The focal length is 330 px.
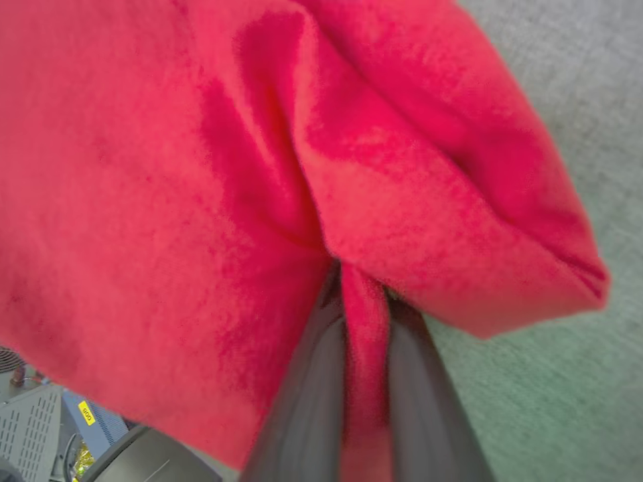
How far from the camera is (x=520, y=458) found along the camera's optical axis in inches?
3.53

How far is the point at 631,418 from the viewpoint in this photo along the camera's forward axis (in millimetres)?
76

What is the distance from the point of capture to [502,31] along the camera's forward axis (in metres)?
0.08

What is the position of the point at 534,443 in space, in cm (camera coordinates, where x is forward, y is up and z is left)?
(8.8, -5.9, -6.1)

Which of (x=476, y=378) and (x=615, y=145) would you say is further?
(x=476, y=378)

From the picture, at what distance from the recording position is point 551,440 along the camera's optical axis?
0.280 feet

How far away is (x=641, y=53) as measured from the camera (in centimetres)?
6.6

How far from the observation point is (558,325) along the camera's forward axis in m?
0.08

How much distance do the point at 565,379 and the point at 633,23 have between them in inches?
3.60

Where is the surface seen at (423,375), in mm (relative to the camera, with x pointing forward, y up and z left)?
(62, -26, -20)

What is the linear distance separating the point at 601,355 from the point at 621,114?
6.1cm

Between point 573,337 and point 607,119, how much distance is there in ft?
0.18

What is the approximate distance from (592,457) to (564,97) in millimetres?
99

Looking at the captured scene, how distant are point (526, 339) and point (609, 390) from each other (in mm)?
25

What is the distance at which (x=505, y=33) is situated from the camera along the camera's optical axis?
3.02 inches

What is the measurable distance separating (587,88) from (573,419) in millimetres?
88

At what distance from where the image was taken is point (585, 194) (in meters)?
0.07

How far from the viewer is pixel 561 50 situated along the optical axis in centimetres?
7.3

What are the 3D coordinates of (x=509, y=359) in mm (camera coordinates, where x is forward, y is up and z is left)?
(86, -33, -52)
